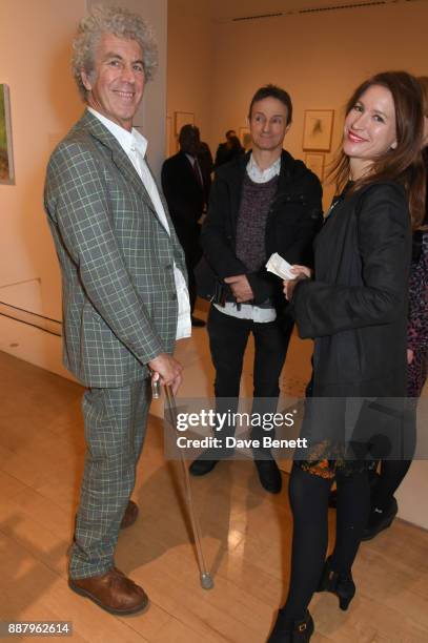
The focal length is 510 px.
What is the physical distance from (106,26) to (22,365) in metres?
2.64

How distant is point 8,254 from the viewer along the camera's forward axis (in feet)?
11.4

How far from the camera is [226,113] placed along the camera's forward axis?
7.65m

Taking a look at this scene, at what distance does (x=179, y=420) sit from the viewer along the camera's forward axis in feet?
7.91

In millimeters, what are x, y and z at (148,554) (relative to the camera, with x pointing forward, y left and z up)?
(2043, 260, -928)

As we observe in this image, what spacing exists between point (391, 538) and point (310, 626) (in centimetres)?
68

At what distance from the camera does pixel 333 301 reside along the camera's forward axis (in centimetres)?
131

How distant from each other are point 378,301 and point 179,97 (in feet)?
22.1

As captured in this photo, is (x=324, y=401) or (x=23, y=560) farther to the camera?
(x=23, y=560)

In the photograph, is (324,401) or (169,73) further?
(169,73)

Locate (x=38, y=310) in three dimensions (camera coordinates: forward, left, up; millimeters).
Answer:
(3424, 1172, 74)

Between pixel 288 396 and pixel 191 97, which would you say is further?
pixel 191 97

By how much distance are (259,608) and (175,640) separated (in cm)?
31

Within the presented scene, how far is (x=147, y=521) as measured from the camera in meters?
2.22

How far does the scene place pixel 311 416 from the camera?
1.47 m

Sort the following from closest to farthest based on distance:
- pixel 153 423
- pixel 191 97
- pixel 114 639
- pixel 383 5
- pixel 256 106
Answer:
1. pixel 114 639
2. pixel 256 106
3. pixel 153 423
4. pixel 383 5
5. pixel 191 97

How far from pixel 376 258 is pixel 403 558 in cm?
142

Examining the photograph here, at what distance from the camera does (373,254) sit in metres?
1.25

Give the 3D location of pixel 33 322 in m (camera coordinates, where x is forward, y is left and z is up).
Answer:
(3.47, 1.22, 0.00)

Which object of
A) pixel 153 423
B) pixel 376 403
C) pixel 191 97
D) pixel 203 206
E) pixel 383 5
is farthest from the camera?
pixel 191 97

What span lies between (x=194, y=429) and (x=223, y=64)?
641 cm

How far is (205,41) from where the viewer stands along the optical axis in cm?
734

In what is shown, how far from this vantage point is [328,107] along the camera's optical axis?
6738 mm
